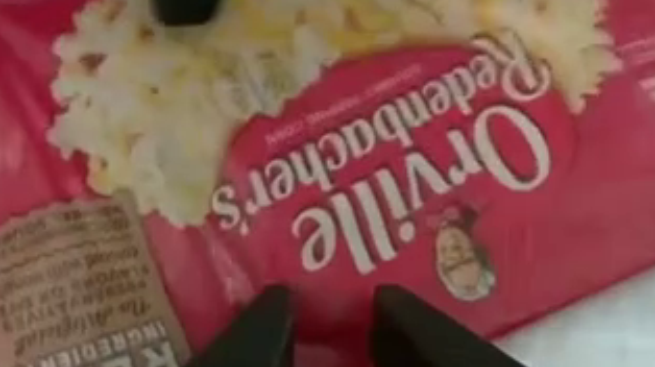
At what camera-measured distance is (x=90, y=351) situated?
0.300ft

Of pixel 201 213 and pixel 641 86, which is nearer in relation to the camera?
pixel 201 213

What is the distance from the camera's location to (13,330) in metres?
0.09

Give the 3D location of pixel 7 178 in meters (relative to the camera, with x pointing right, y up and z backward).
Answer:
(-0.048, 0.001, -0.098)

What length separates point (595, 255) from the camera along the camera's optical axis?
0.378ft

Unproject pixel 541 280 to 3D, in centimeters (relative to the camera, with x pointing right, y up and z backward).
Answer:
(3.4, -1.6, -11.1)

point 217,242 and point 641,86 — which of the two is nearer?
point 217,242

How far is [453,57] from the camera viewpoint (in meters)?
0.12

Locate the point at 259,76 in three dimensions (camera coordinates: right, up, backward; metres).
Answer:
(-0.011, 0.018, -0.112)

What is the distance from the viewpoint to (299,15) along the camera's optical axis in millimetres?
117

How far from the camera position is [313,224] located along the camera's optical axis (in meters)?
0.10

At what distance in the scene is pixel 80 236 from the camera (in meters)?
0.10

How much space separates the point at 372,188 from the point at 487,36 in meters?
0.04

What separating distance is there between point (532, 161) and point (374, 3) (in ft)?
0.13

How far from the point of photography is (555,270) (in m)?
0.11

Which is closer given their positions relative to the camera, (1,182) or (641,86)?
(1,182)

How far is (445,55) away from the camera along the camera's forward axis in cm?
12.0

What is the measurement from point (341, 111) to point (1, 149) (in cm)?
5.4

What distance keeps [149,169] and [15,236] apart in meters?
0.02

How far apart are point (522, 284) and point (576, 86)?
38 mm
